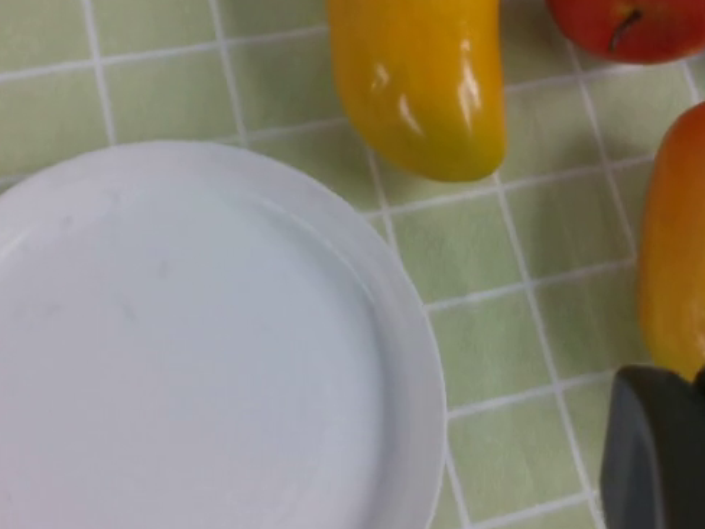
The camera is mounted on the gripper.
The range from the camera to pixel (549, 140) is 0.353 m.
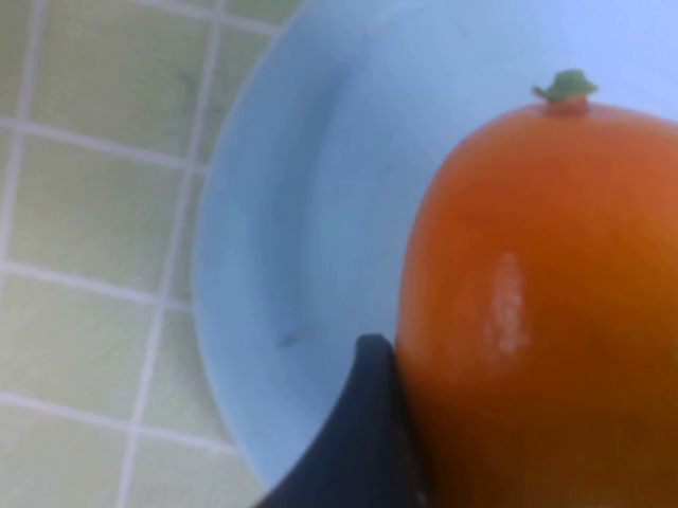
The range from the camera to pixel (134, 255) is 0.187 m.
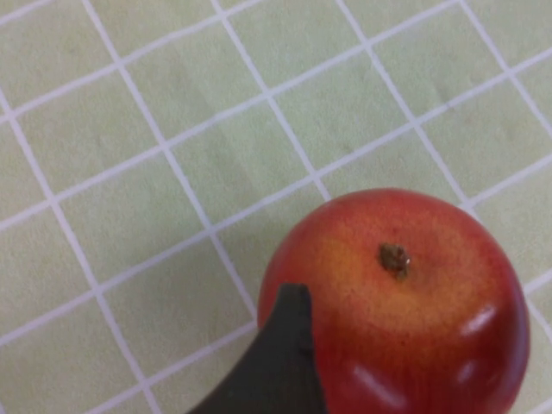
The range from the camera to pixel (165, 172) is 0.215 m.
